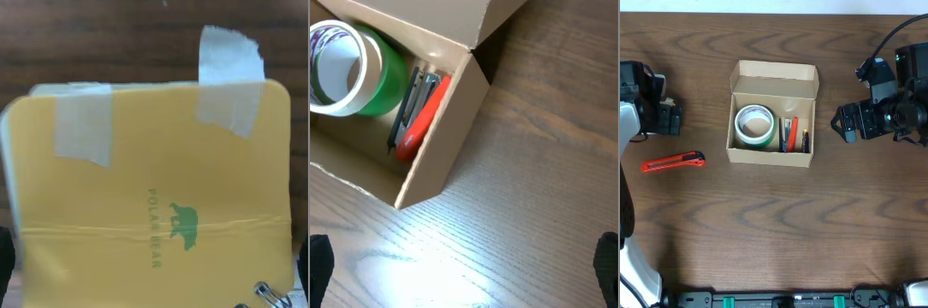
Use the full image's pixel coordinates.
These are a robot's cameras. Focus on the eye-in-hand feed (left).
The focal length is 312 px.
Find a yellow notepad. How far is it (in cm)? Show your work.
Position in the image: (152, 156)
Edges: (4, 171), (288, 166)
Span in pixels = sqrt((288 - 4)^2 + (171 - 166)^2) = 284 px
Actual span: about 8.1 cm
Distance = focal length * actual span / span in pixels = 312 * 8.1 / 284 = 8.9 cm
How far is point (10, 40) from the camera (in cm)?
10.6
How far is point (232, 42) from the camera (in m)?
0.099
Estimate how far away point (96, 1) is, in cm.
10.3
